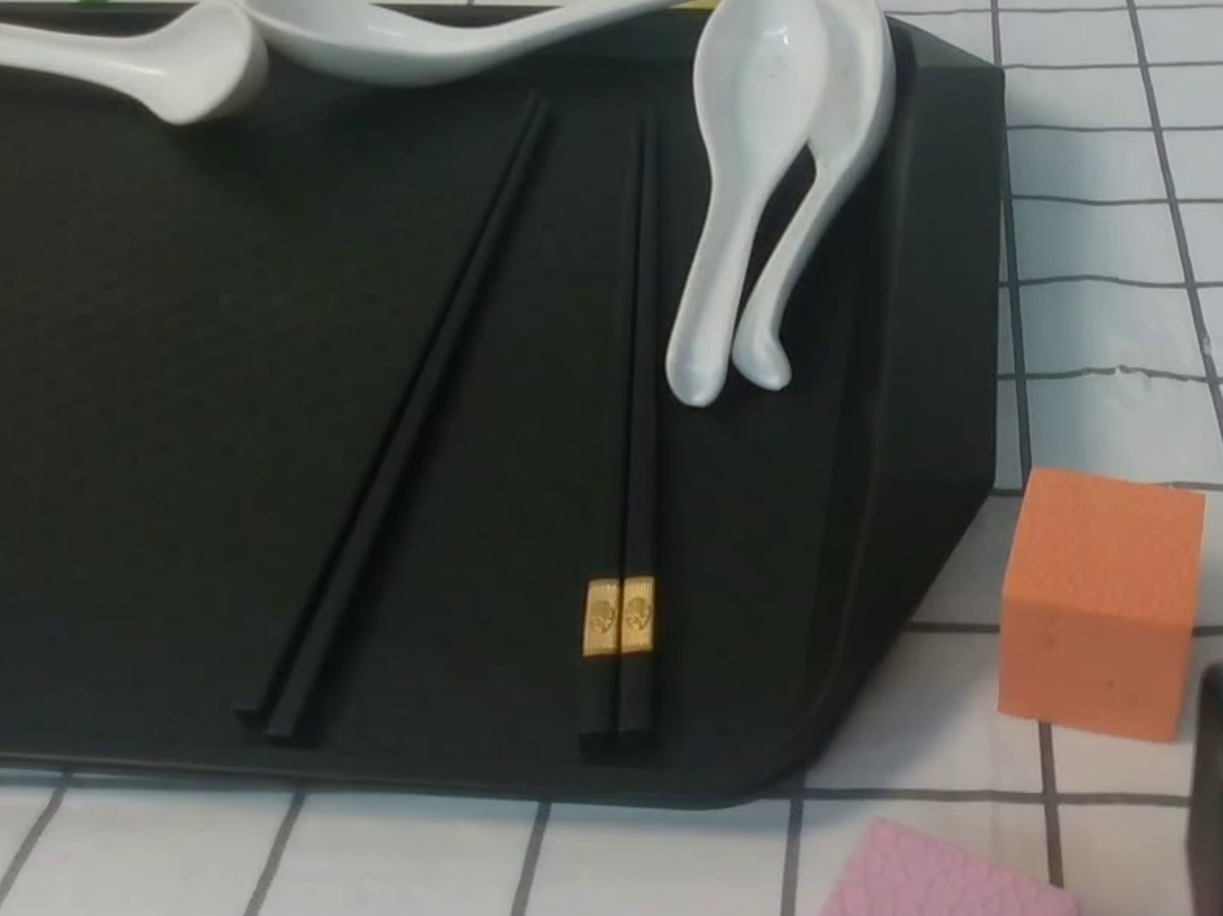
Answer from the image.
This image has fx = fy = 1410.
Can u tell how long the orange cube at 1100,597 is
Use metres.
0.049 m
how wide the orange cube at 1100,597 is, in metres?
0.034 m
